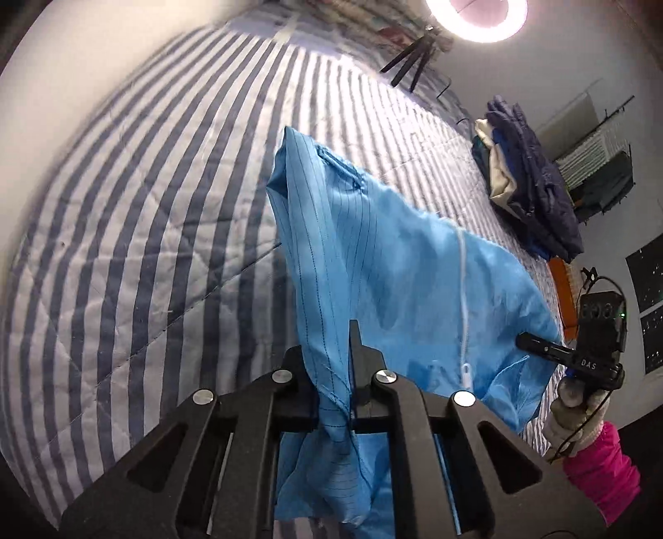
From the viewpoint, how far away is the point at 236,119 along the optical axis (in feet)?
0.702

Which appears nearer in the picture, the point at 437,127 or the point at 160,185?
the point at 160,185

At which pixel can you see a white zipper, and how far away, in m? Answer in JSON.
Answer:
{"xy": [463, 307], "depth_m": 0.182}

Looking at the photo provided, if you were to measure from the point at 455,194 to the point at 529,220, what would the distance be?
0.495ft

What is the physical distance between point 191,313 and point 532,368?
29.9 cm

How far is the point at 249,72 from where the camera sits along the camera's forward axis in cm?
26.0

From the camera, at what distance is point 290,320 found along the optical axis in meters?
0.165

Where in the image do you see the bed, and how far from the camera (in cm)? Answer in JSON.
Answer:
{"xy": [124, 231], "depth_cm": 13.2}

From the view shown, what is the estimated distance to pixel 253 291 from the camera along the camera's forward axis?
161 millimetres

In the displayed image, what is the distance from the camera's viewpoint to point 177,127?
0.593 feet

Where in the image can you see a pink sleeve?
(600, 468)

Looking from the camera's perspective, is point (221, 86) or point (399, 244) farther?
point (221, 86)

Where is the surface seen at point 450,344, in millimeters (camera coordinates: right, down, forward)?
(89, 62, 171)

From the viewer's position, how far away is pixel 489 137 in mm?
445

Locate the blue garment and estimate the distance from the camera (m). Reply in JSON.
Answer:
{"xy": [397, 265], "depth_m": 0.160}

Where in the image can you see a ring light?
(476, 16)

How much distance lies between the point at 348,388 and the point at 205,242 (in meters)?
0.135

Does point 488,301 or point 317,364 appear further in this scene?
point 488,301

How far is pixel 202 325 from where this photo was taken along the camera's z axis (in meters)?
0.138

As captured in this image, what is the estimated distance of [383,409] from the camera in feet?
0.221

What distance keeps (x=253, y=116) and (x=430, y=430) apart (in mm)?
284

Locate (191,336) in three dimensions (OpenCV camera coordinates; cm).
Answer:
(-8.5, 4.4, 13.2)
